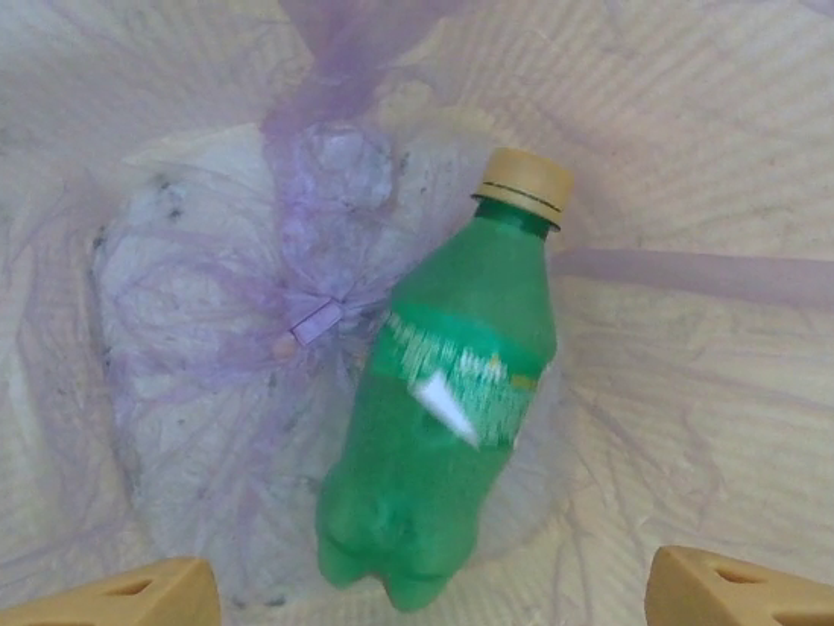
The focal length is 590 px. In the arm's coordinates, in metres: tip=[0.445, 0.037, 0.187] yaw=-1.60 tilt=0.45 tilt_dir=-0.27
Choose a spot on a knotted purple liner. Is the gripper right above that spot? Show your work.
Knotted purple liner: pixel (315, 312)
Where the gripper would land: (392, 460)
Gap right in the picture ≈ -0.030 m
Gap up in the picture ≈ 0.051 m
Picture right, in the arm's axes = (cos(yaw), sin(yaw)) = (cos(-1.60), sin(-1.60)) = (-0.029, -1.000)
Picture up, in the arm's axes = (-sin(yaw), cos(yaw)) = (1.000, -0.029)
Move = gap right × picture right + gap up × picture up = -0.030 × (-0.029, -1.000) + 0.051 × (1.000, -0.029) = (0.052, 0.029) m
Target = tip + move = (0.445, 0.037) + (0.052, 0.029) = (0.497, 0.066) m
Length of the move = √(0.052² + 0.029²) = 0.060 m
Lined up (within 0.02 m)? 0.060 ≥ 0.02, so no
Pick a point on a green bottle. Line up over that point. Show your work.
Green bottle: pixel (444, 412)
Where the gripper would land: (392, 460)
Gap right in the picture ≈ 0.016 m
Gap up in the picture ≈ 0.016 m
Picture right, in the arm's axes = (cos(yaw), sin(yaw)) = (cos(-1.60), sin(-1.60)) = (-0.029, -1.000)
Picture up, in the arm's axes = (-sin(yaw), cos(yaw)) = (1.000, -0.029)
Move = gap right × picture right + gap up × picture up = 0.016 × (-0.029, -1.000) + 0.016 × (1.000, -0.029) = (0.016, -0.016) m
Target = tip + move = (0.445, 0.037) + (0.016, -0.016) = (0.461, 0.021) m
Length of the move = √(0.016² + (-0.016)²) = 0.023 m
Lined up before the move (within 0.02 m)? 0.023 ≥ 0.02, so no
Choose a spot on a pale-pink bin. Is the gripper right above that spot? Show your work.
Pale-pink bin: pixel (748, 382)
Where the gripper would land: (392, 460)
Gap right in the picture ≈ 0.100 m
Gap up in the picture ≈ 0.027 m
Picture right, in the arm's axes = (cos(yaw), sin(yaw)) = (cos(-1.60), sin(-1.60)) = (-0.029, -1.000)
Picture up, in the arm's axes = (-sin(yaw), cos(yaw)) = (1.000, -0.029)
Move = gap right × picture right + gap up × picture up = 0.100 × (-0.029, -1.000) + 0.027 × (1.000, -0.029) = (0.024, -0.101) m
Target = tip + move = (0.445, 0.037) + (0.024, -0.101) = (0.469, -0.064) m
Length of the move = √(0.024² + (-0.101)²) = 0.104 m
Lined up (within 0.02 m)? 0.104 ≥ 0.02, so no
